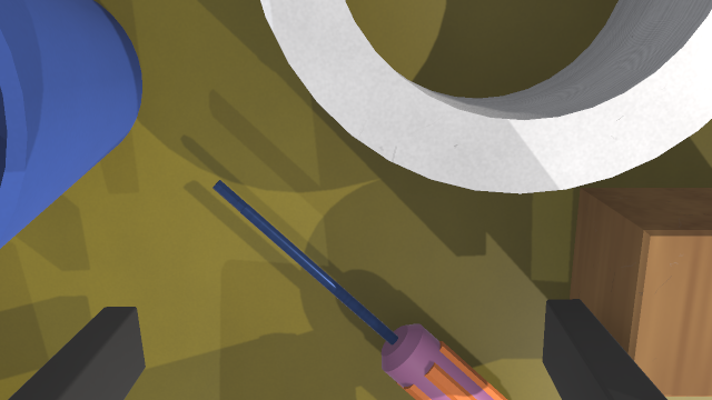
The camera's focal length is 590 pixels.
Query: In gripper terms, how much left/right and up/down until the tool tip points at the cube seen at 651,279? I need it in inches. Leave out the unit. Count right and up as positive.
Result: 2.8, 1.0
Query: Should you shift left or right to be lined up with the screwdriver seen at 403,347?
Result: right
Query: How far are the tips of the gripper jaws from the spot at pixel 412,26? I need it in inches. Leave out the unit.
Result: 3.3
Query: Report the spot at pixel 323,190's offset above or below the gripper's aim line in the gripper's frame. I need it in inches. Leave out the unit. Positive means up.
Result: 1.3
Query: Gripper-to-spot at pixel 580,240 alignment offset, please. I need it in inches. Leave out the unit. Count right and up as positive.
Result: 2.6, 0.8
